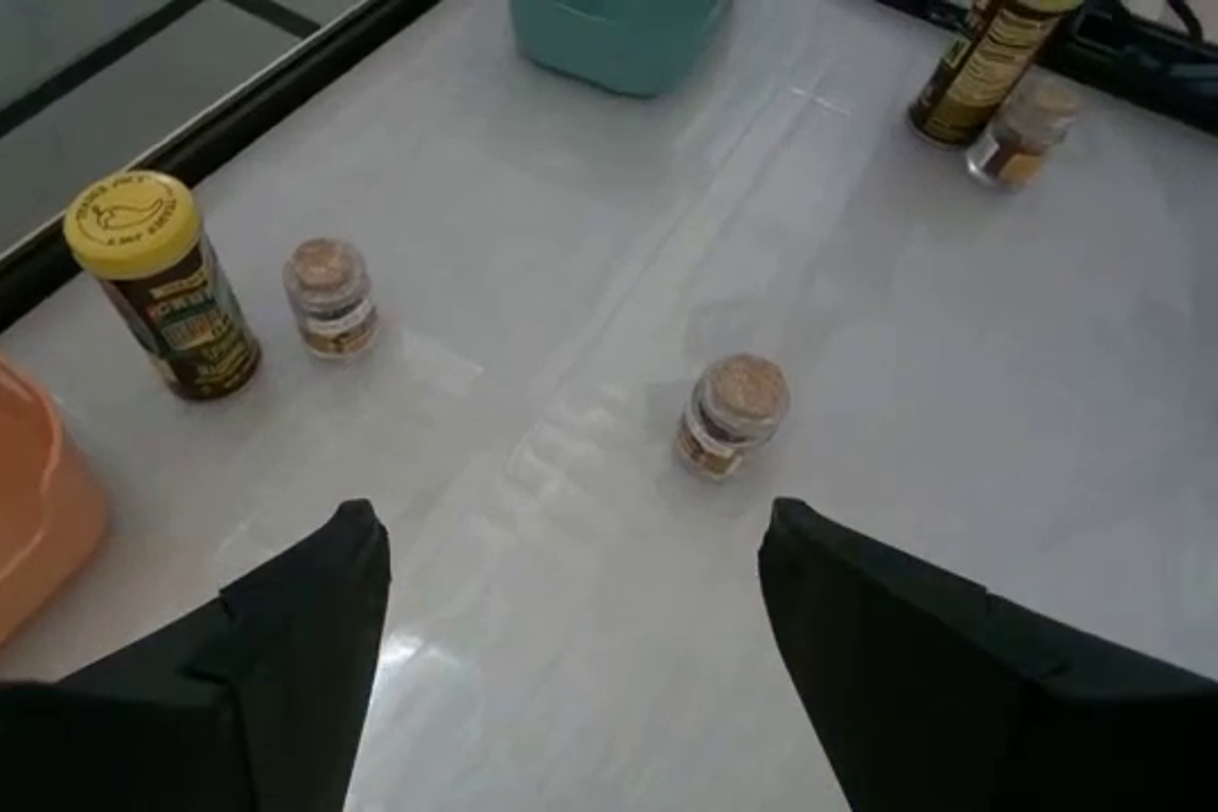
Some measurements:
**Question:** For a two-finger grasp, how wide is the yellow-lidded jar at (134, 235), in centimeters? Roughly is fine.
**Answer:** 4cm.

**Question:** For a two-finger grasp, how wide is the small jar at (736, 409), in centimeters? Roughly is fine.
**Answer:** 4cm.

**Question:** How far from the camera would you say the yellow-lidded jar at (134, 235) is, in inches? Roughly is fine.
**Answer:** 11in.

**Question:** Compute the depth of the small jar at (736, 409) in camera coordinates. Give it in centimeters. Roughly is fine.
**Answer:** 31cm.

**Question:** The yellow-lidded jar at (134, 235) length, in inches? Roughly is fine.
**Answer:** 4in.

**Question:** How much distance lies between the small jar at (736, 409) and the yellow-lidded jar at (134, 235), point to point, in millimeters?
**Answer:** 253mm.

